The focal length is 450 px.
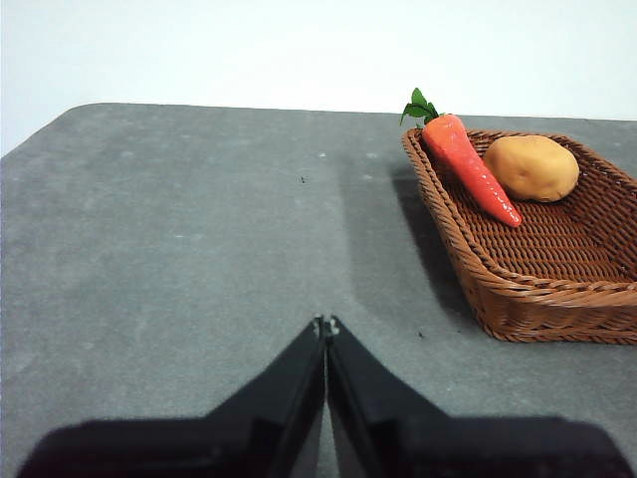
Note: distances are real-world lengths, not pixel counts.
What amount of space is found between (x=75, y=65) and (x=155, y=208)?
0.392 m

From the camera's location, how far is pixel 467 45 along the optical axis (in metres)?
0.712

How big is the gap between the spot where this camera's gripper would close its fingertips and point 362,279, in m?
0.227

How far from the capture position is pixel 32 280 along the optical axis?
0.331m

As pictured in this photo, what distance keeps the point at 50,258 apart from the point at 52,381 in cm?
13.1

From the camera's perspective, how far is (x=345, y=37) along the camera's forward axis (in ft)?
2.257

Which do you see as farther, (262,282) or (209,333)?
(262,282)

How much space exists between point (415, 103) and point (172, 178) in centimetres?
27.3

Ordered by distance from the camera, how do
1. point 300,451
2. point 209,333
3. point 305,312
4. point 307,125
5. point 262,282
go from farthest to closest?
point 307,125
point 262,282
point 305,312
point 209,333
point 300,451

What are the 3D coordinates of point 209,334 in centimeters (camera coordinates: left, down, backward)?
(7.6, 6.2, -29.6)

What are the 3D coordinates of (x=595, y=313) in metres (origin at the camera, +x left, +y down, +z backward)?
(-0.166, 0.045, -0.280)

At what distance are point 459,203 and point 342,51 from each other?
0.370 m

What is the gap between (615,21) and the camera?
2.326 feet

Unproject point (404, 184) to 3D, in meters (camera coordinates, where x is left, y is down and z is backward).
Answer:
(-0.090, -0.063, -0.515)

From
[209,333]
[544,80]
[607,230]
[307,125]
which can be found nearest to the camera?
[209,333]

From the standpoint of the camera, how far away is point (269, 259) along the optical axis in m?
0.371

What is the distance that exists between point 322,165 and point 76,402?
0.375m

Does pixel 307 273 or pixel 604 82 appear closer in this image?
pixel 307 273

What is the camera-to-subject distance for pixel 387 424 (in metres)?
0.062

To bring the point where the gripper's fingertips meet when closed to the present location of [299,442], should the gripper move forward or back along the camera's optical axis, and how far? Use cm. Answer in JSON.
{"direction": "back", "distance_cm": 4.5}

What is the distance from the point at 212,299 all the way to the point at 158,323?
0.040 m

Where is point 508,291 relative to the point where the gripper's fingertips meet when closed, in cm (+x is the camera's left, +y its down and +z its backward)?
(-10.3, 0.2, -12.3)

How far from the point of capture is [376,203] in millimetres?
471

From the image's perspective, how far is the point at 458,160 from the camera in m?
0.440

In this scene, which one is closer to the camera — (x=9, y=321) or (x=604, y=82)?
(x=9, y=321)

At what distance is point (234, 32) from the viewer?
66.9cm

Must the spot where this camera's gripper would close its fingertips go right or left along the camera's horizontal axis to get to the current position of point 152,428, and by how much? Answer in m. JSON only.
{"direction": "left", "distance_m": 0.021}
